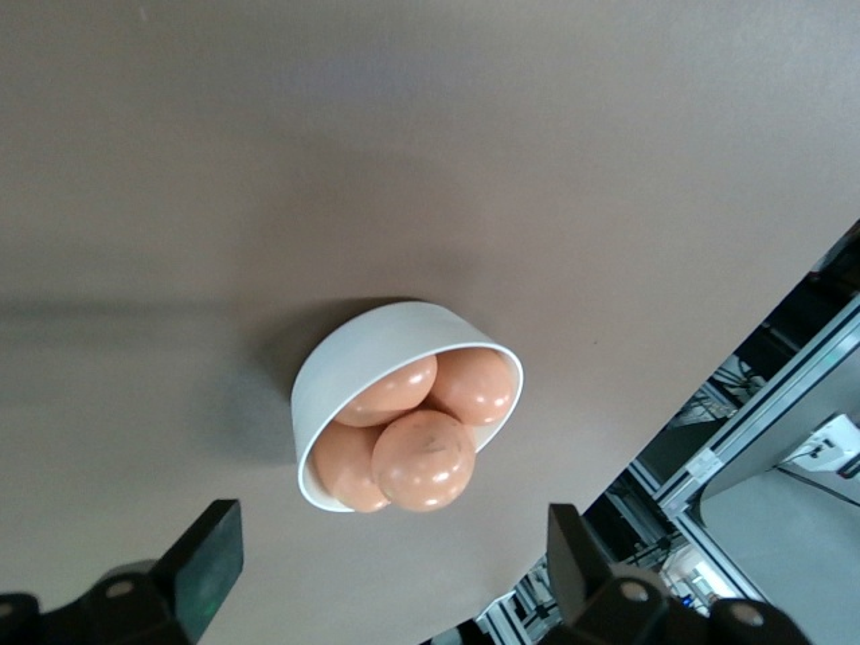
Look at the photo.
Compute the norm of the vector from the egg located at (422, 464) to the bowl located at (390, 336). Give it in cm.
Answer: 5.5
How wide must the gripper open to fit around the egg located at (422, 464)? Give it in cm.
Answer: 4.3
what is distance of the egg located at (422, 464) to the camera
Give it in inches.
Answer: 8.6
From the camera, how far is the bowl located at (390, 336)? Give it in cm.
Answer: 22.1
